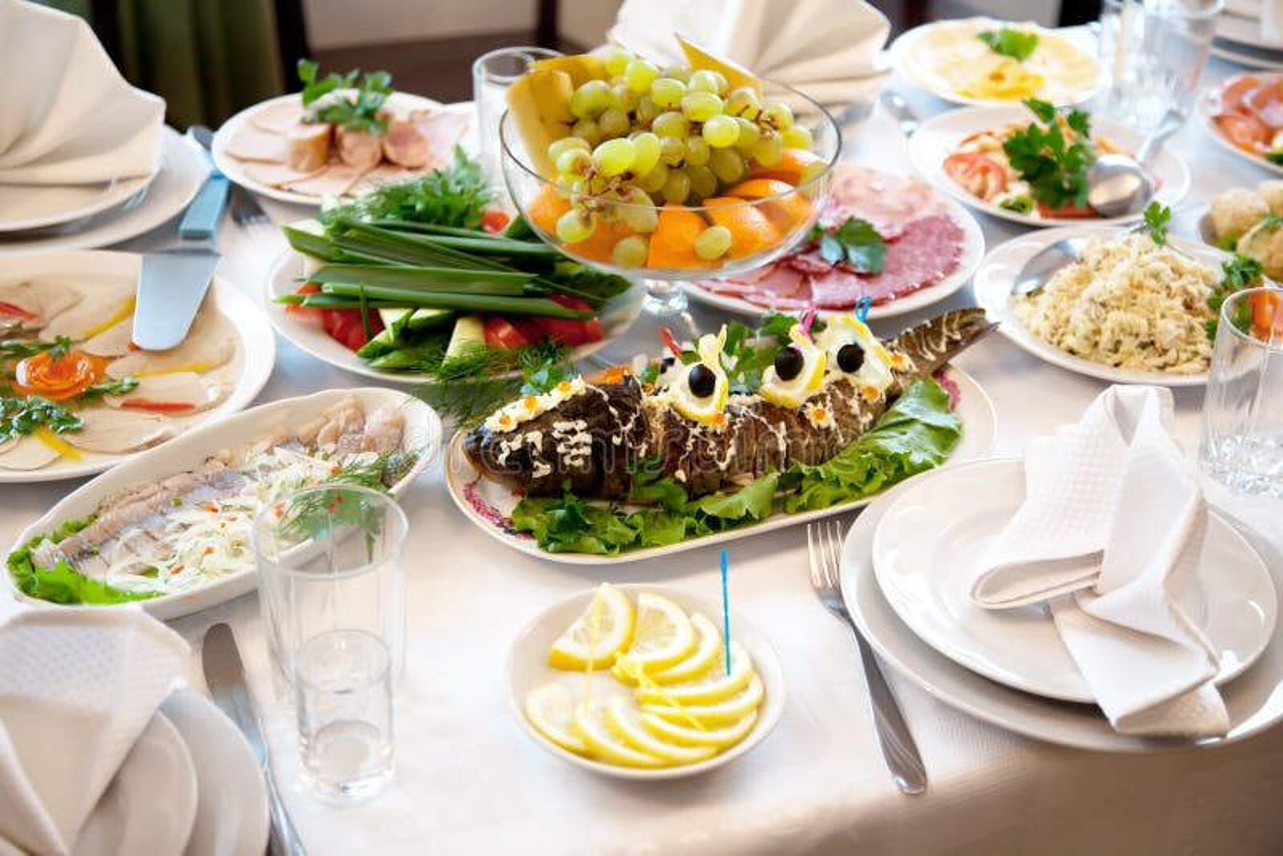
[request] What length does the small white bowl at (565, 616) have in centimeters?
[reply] Around 14.7 cm
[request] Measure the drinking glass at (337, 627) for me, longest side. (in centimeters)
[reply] Around 16.0 cm
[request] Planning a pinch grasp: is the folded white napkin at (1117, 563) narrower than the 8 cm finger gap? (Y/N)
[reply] N
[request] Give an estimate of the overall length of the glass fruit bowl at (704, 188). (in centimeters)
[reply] Around 20.1 cm
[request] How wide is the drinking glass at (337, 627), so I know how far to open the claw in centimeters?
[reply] Around 7.1 cm
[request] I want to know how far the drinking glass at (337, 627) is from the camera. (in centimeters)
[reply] Around 102.3 cm
